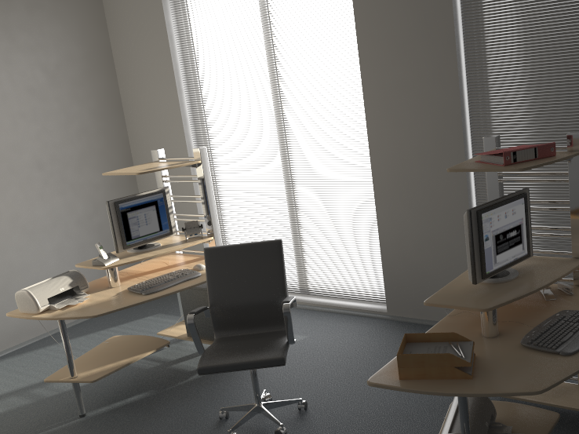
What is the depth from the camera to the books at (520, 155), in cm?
358.9
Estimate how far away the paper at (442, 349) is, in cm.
299.9
